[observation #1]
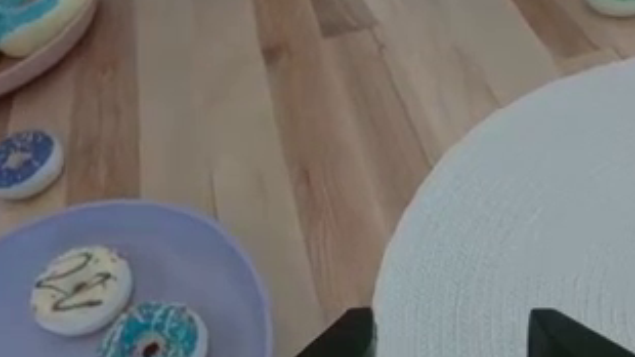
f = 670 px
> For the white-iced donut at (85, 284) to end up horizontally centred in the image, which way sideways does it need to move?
Right.
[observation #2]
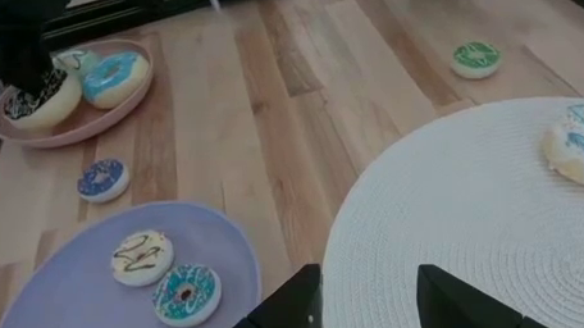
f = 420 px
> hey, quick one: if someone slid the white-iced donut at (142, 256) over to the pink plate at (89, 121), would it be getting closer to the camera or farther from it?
Farther.
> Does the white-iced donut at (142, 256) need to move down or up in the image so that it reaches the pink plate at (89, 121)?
Up.
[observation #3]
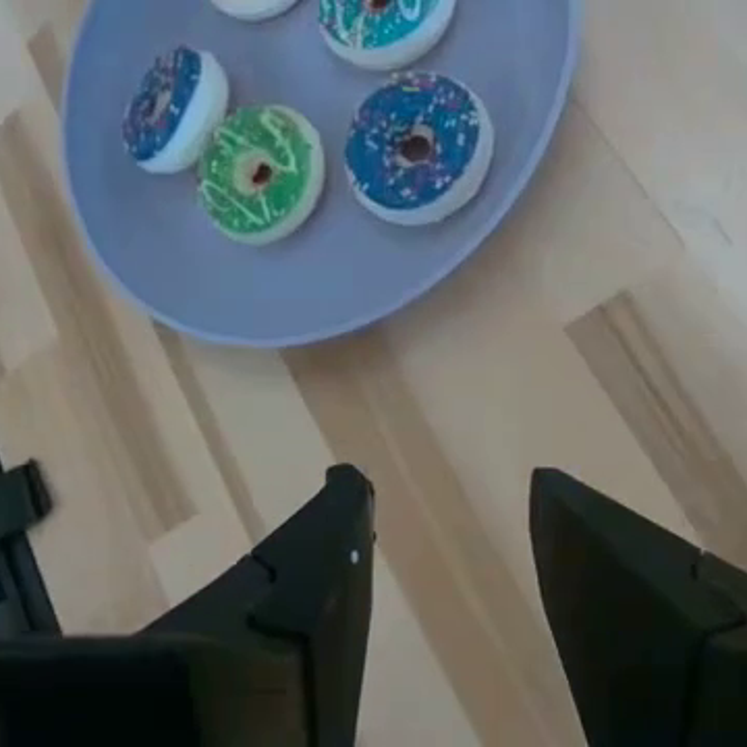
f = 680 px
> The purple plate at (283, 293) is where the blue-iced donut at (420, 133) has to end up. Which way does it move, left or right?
Left.
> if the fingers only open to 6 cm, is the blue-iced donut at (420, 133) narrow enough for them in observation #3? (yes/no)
Yes.
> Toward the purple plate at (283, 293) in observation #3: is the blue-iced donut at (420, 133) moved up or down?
Down.
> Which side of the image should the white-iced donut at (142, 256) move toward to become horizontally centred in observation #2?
Right.
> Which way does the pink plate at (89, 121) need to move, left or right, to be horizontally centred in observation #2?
Right.
